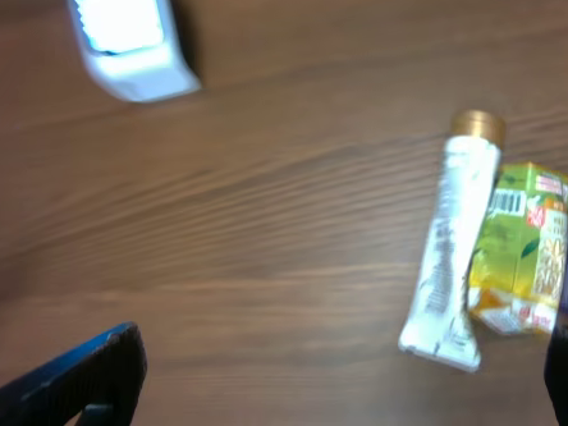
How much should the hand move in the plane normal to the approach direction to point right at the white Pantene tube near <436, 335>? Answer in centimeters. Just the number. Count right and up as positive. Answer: [7.5, -17.4]
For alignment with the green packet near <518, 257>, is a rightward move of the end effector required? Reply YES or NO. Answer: YES
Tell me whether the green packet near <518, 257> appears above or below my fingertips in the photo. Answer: above
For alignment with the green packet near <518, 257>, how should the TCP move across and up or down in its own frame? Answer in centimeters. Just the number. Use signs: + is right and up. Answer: [13.9, -11.2]
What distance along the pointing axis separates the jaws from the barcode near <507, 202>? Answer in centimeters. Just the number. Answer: 23.5
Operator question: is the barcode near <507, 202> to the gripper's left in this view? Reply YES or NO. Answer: NO
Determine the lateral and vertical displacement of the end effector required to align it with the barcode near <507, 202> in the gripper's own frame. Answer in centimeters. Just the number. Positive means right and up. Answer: [13.3, -7.6]
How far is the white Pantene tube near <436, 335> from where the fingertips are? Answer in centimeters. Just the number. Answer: 26.7
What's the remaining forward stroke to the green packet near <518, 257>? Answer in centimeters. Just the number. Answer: 20.9
